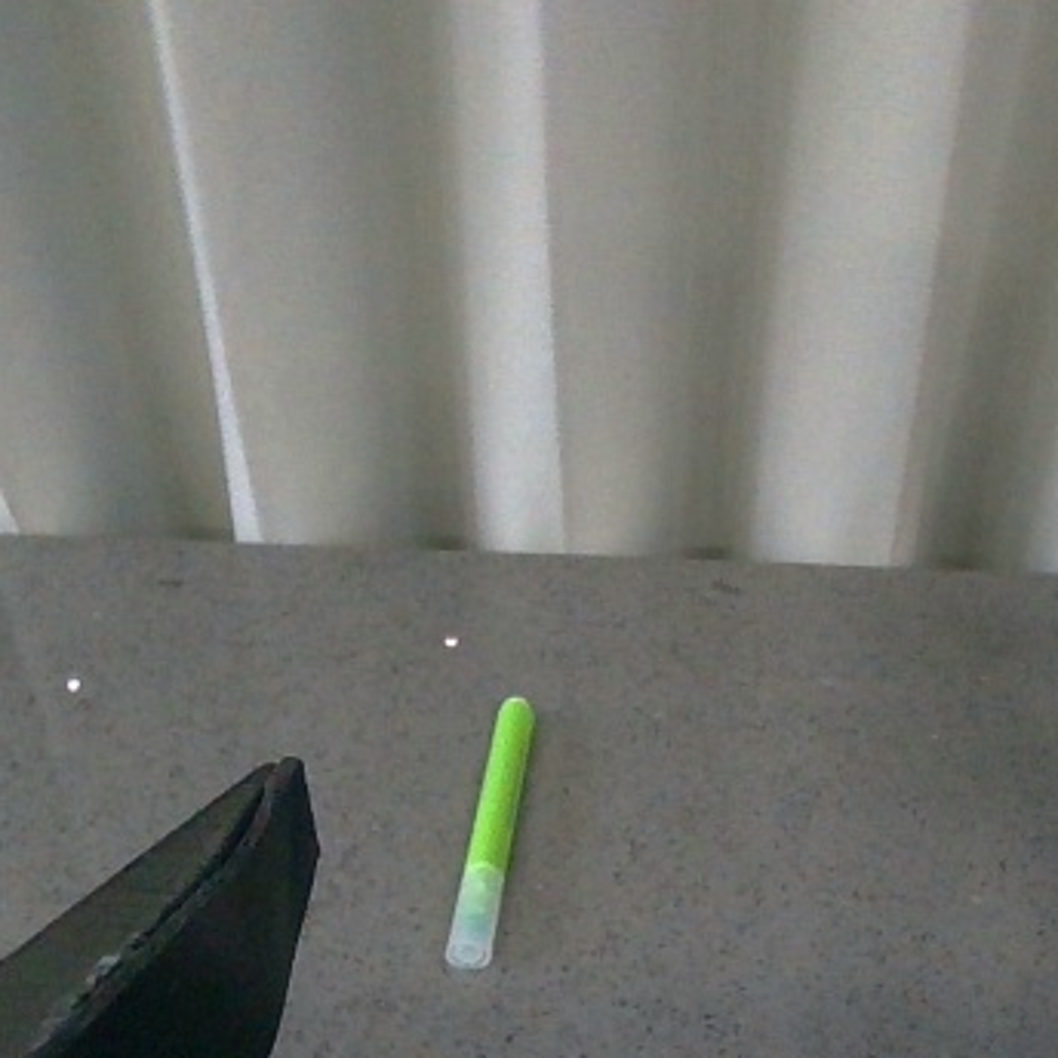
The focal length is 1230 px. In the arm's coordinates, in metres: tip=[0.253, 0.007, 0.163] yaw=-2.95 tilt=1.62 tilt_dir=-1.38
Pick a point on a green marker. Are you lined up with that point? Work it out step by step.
Green marker: pixel (493, 831)
Where the gripper would land if lowered straight down: below the image
Offset right in the image ≈ -0.075 m
Offset up in the image ≈ 0.285 m
Image right, in the arm's axes = (cos(yaw), sin(yaw)) = (cos(-2.95), sin(-2.95)) = (-0.982, -0.190)
Image up, in the arm's axes = (-sin(yaw), cos(yaw)) = (0.190, -0.982)
Move = offset right × image right + offset up × image up = -0.075 × (-0.982, -0.190) + 0.285 × (0.190, -0.982) = (0.128, -0.266) m
Goal = tip + move = (0.253, 0.007) + (0.128, -0.266) = (0.381, -0.259) m
Distance to move = √(0.128² + (-0.266)²) = 0.295 m
Lined up (within 0.02 m)? 0.295 ≥ 0.02, so no
